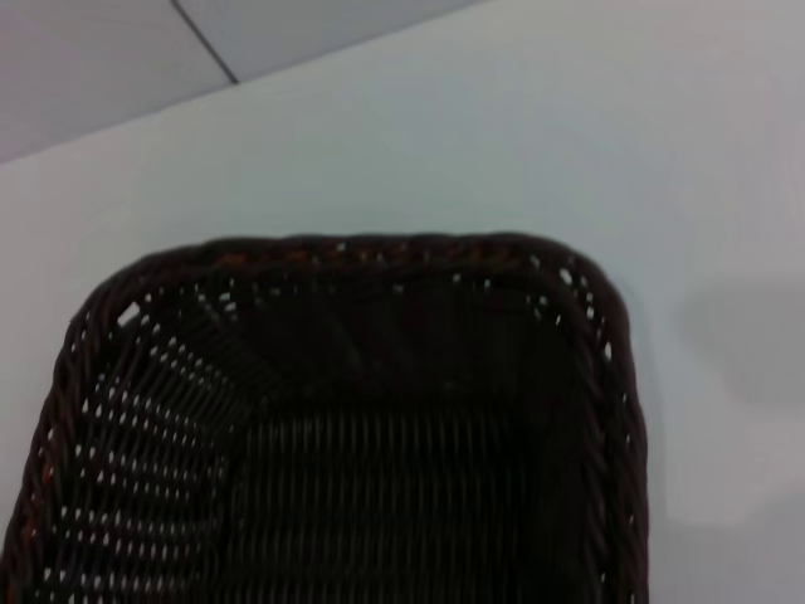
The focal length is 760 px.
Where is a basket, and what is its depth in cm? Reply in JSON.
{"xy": [340, 415], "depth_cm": 35.8}
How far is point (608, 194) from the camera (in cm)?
36.8
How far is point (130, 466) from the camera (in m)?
0.30
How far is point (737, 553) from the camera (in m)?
0.29
